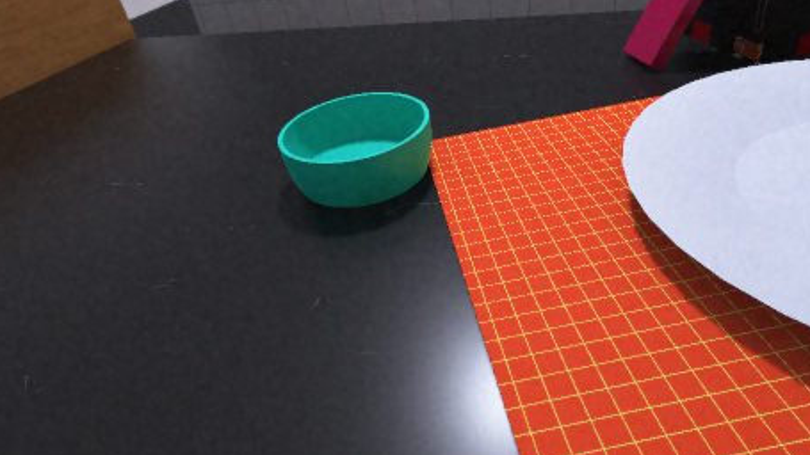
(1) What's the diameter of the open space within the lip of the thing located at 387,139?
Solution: 0.091 m
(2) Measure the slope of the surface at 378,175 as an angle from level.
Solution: 85 degrees
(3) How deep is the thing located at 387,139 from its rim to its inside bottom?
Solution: 0.030 m
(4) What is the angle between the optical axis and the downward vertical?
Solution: 54 degrees
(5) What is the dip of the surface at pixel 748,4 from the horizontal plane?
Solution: 90 degrees
